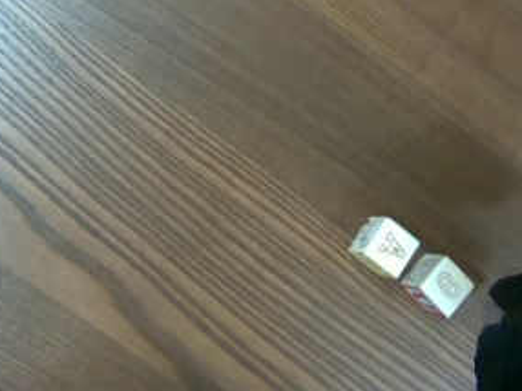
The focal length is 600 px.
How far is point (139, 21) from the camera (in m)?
0.415
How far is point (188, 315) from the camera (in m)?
0.393
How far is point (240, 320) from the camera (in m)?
0.399
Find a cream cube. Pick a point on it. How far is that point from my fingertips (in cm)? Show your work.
Where the fingertips would meet: pixel (201, 346), depth ≈ 9.5 cm
Cream cube: pixel (435, 282), depth ≈ 39.6 cm
Forward = object depth − fingertip depth = 39.6 − 9.5 = 30.1 cm
Right of the fingertips ≈ 15.4 cm
Down from the fingertips ≈ 6.4 cm
Straight-line distance = √(forward² + right² + down²) = √(30.1² + 15.4² + 6.4²) = 34.4 cm
